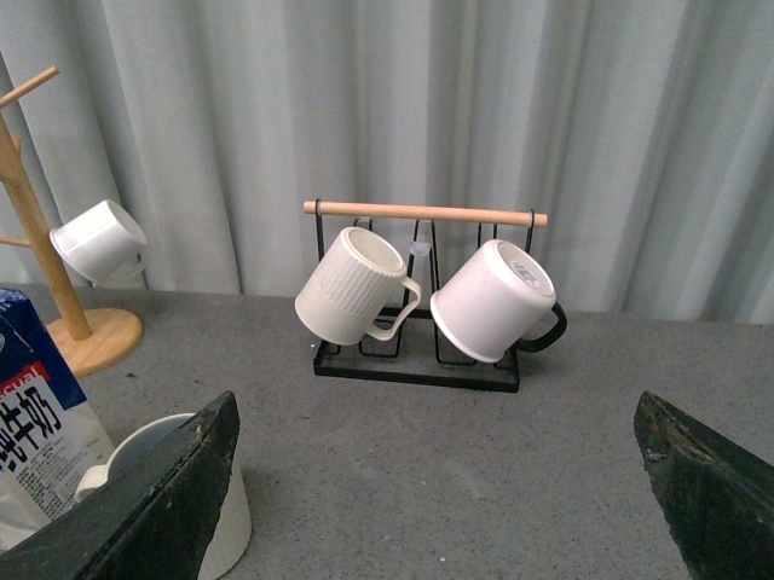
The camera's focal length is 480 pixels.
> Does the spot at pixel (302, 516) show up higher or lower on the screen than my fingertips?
Lower.
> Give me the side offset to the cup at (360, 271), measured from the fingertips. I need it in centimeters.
Left by 3.4 cm.
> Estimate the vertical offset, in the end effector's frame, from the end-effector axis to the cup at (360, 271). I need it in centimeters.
Down by 13.4 cm.
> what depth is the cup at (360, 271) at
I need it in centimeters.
44.5 cm.
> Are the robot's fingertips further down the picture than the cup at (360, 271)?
Yes.
